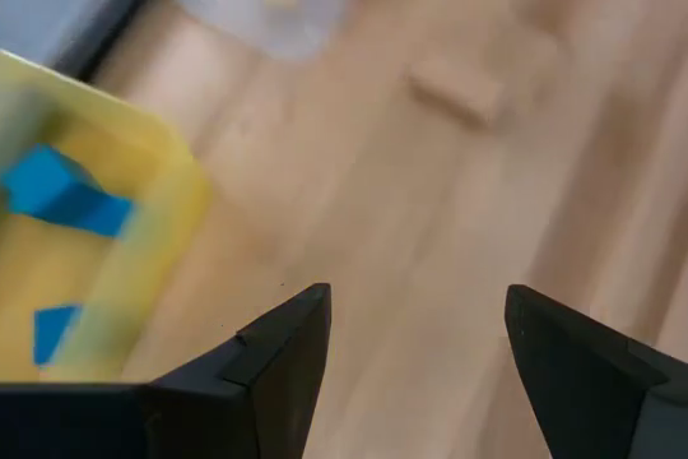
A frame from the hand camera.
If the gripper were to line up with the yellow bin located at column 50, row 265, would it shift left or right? left
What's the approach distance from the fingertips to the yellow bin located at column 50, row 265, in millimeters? 136mm
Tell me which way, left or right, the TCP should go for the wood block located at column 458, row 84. right
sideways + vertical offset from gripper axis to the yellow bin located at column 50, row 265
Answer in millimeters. 223mm to the left, 51mm down
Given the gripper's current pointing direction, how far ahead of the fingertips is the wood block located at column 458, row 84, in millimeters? 203mm
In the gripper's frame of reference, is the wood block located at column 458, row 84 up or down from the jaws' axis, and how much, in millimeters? 55mm up
